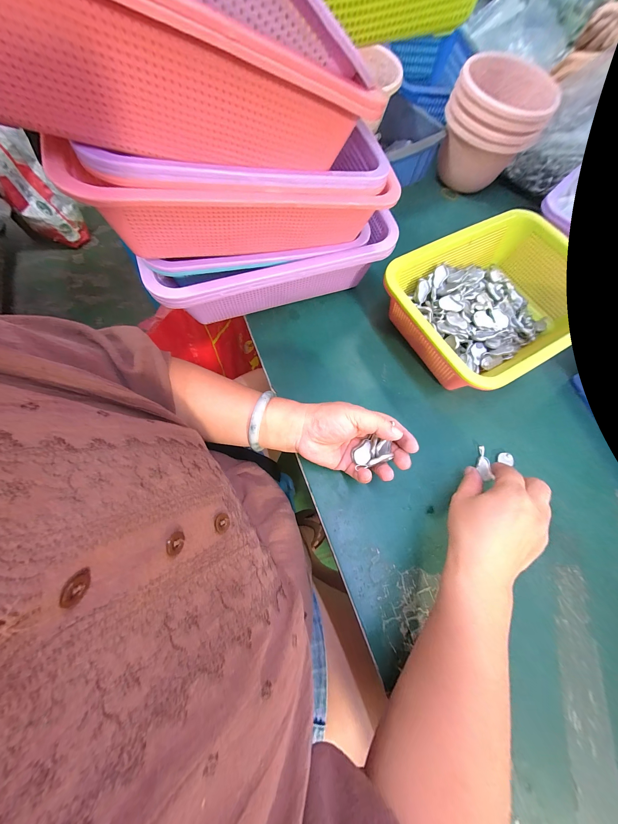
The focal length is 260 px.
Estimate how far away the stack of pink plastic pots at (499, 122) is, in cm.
45.6
